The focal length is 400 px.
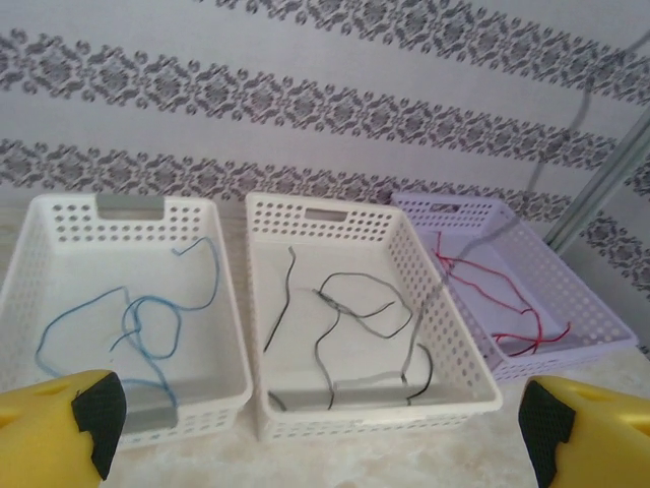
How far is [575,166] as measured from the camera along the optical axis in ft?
2.52

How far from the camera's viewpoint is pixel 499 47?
56.6cm

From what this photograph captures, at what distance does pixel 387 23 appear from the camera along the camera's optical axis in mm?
508

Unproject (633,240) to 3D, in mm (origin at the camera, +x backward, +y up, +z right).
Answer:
(-751, 13, 599)

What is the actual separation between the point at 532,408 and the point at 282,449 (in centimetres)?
36.3

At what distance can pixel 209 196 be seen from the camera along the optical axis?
0.61 meters

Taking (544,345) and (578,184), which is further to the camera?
(578,184)

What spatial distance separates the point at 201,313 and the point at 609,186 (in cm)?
80.2

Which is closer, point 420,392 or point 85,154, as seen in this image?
point 420,392

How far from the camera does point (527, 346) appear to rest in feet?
1.97

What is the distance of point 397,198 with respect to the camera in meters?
0.68

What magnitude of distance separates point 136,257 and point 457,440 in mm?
460

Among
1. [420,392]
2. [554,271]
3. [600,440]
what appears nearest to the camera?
[600,440]

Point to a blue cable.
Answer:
(152, 315)

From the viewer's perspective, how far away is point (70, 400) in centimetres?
7.7

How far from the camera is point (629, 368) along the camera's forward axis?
0.62 metres

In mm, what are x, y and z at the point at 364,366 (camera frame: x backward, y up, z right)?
(-498, -148, 57)

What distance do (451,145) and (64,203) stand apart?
1.874ft
